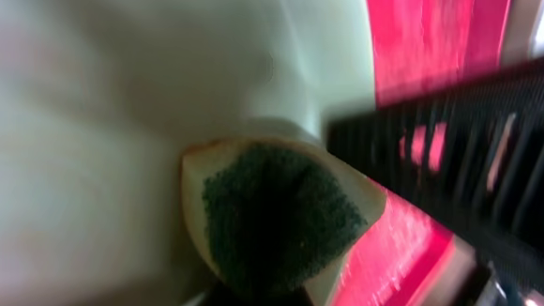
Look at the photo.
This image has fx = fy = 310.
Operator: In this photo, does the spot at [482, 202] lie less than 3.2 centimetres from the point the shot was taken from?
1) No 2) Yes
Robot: 1) No
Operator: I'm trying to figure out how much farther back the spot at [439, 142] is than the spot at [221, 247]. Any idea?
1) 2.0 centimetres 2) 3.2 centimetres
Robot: 1) 2.0 centimetres
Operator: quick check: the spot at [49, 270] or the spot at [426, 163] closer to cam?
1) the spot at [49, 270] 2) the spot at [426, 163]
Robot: 1) the spot at [49, 270]
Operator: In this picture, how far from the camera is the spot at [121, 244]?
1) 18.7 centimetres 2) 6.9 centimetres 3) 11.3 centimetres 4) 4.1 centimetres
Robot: 2) 6.9 centimetres
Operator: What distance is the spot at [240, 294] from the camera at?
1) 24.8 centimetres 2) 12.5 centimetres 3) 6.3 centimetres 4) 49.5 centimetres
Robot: 3) 6.3 centimetres
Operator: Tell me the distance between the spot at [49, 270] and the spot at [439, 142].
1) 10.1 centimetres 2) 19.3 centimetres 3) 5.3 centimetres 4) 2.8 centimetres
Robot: 1) 10.1 centimetres
